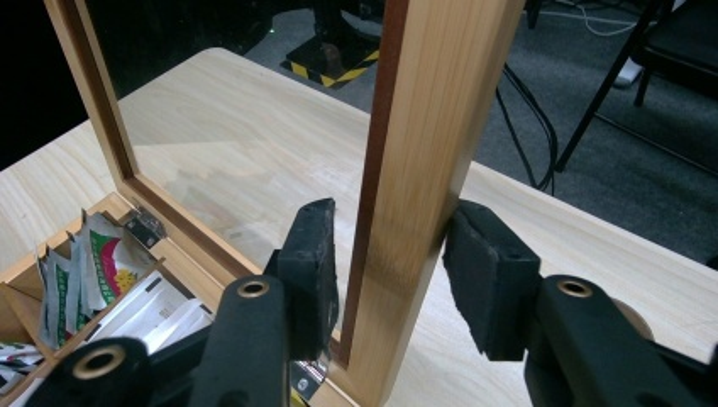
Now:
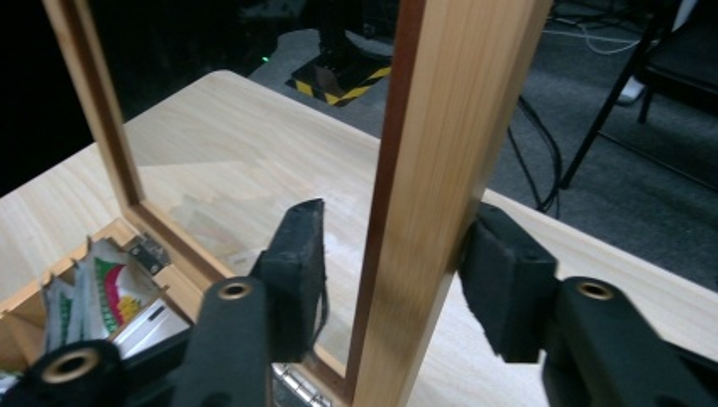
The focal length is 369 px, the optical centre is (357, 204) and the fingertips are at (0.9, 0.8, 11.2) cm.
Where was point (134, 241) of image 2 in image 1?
[129, 215]
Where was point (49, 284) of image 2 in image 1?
[45, 256]
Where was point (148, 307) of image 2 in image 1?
[144, 279]
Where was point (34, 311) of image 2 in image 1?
[31, 283]
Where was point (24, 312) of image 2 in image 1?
[21, 285]
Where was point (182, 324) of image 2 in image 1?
[179, 296]
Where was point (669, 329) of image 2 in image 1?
[656, 299]
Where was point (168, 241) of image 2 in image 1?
[164, 215]
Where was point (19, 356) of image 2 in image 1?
[19, 328]
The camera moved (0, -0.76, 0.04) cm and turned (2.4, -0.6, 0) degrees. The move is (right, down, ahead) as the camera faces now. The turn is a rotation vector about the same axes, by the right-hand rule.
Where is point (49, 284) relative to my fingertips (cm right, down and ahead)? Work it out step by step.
Match in image 1: (45, 256)
Lens distortion: small
Corrected for the turn = (45, 256) rotated by (-2.4, 0.6, 0) degrees = (49, 271)
Shift in y = 271 - 284 = -13 px
Pixels from centre = 271 - 204 = 67 px
Depth = (focal length * move down - pixels from centre * move ahead) / shift = (369 * (-0.76) - 67 * 0.04) / (-13) = (-280.44 - 2.68) / (-13) = -283.12 / (-13) = 21.8 cm
Right of the camera ≈ -18.4 cm
Down from the camera ≈ 4.8 cm
From the fingertips = (right, down, depth) - fingertips = (-18.4, 4.8, 21.8) - (0.9, 0.8, 11.2) = (-19.3, 4.0, 10.6) cm
Between the fingers? no
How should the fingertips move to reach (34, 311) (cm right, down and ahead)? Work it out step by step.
Match in image 1: (31, 283)
Lens distortion: small
Corrected for the turn = (31, 283) rotated by (-2.4, 0.6, 0) degrees = (35, 299)
Shift in y = 299 - 311 = -12 px
Pixels from centre = 299 - 204 = 95 px
Depth = (focal length * move down - pixels from centre * move ahead) / shift = (369 * (-0.76) - 95 * 0.04) / (-12) = (-280.44 - 3.8) / (-12) = -284.24 / (-12) = 23.7 cm
Right of the camera ≈ -21.0 cm
Down from the camera ≈ 7.0 cm
From the fingertips = (right, down, depth) - fingertips = (-21.0, 7.0, 23.7) - (0.9, 0.8, 11.2) = (-21.9, 6.2, 12.5) cm
Between the fingers? no
